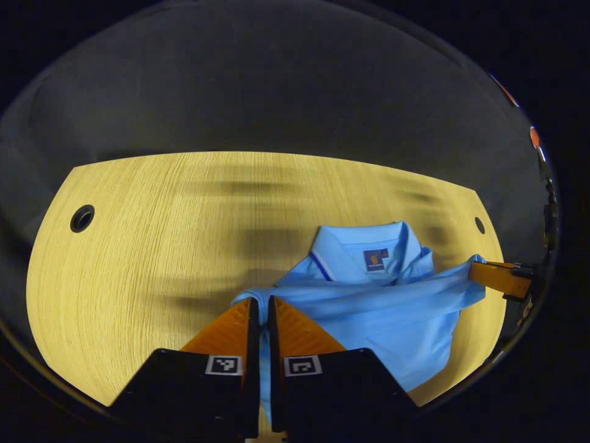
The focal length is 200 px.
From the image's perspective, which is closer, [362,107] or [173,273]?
[173,273]

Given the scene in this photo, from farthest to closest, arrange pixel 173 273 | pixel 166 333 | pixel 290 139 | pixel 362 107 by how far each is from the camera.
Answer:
pixel 290 139, pixel 362 107, pixel 173 273, pixel 166 333

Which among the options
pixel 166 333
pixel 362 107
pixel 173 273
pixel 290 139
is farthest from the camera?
pixel 290 139

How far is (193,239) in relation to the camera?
8.73 inches

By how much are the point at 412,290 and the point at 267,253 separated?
197 millimetres

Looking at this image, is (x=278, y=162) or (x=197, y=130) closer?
(x=197, y=130)

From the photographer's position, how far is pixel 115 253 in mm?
181

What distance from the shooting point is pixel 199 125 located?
9.25 inches

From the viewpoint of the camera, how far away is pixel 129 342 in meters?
0.123

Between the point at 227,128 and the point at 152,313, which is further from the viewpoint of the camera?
the point at 227,128

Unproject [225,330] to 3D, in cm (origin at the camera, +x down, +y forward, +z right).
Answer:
(7.2, 9.3, -3.7)

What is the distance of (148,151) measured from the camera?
9.97 inches

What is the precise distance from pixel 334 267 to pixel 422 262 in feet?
0.473

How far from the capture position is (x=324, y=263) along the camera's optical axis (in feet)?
0.738

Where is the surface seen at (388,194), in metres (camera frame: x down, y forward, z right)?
(-0.057, 0.330, 0.174)

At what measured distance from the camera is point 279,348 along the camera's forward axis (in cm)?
8.3

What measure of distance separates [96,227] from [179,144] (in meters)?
0.210

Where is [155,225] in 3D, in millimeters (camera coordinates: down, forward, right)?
(5, 220, -189)

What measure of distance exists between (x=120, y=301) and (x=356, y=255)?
0.314 metres

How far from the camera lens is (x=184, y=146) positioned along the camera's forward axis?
26.8 cm

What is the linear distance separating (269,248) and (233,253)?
4.5cm

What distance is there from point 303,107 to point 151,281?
32.6cm

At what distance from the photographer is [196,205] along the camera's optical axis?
250mm
